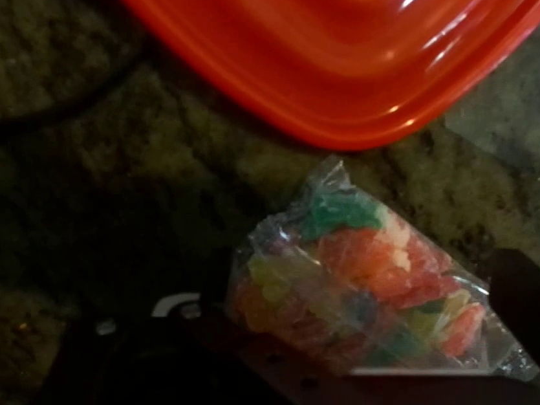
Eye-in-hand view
**Now find how far pixel (23, 344) is from pixel (28, 186). Use mm. Digits only.**
76

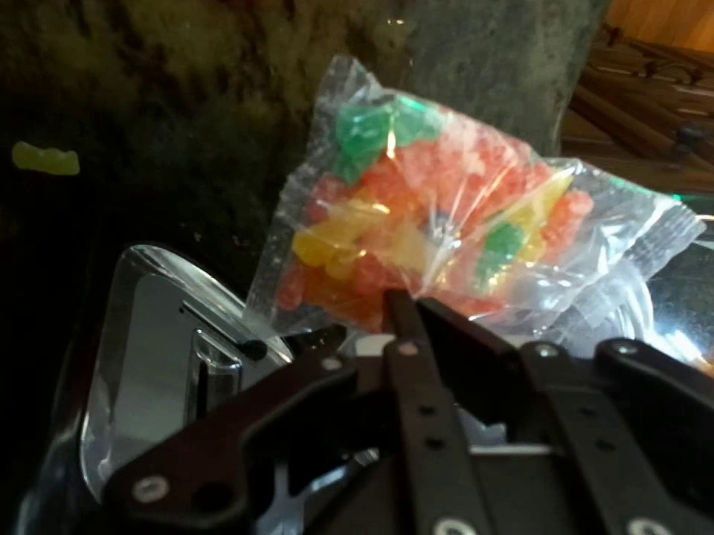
**Now find how far pixel (142, 99) is from pixel (645, 153). Use mm. Digits only.**
431

